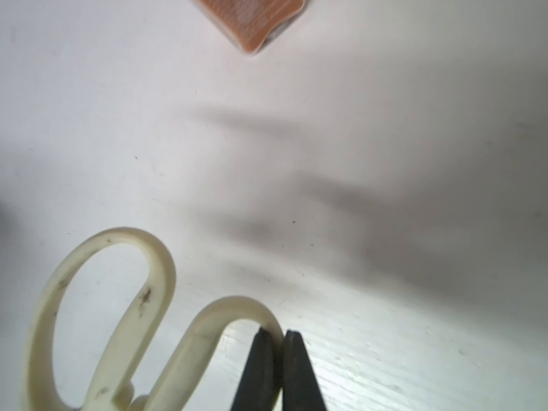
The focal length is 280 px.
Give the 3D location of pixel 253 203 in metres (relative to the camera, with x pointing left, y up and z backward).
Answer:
(0.011, 0.001, -0.144)

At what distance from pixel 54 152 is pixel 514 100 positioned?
0.859 feet

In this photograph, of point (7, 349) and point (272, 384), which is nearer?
point (272, 384)

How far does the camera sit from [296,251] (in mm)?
138

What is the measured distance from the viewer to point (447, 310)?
0.118m

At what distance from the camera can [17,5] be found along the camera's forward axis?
20.1 centimetres

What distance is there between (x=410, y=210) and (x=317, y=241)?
0.140 feet

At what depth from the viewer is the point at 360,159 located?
0.125m

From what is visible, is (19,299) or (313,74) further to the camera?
(19,299)

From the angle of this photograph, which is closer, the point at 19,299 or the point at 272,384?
the point at 272,384

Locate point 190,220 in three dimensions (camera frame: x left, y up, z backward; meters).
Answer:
(0.047, -0.007, -0.157)

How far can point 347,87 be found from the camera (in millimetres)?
125

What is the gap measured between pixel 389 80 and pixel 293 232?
0.078m

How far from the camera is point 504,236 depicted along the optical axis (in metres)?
0.109

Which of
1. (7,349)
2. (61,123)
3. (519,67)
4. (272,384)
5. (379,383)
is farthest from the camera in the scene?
(7,349)

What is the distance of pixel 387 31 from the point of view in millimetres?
119

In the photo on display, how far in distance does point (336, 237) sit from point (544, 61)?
0.102 metres

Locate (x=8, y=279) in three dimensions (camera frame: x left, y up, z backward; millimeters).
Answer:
(202, -52, -212)

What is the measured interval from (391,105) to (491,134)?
0.128 feet

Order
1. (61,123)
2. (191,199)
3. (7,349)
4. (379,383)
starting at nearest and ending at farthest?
(379,383)
(191,199)
(61,123)
(7,349)

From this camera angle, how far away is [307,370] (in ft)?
0.253

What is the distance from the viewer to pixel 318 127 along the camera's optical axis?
0.429 ft

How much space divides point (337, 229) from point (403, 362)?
0.060 m
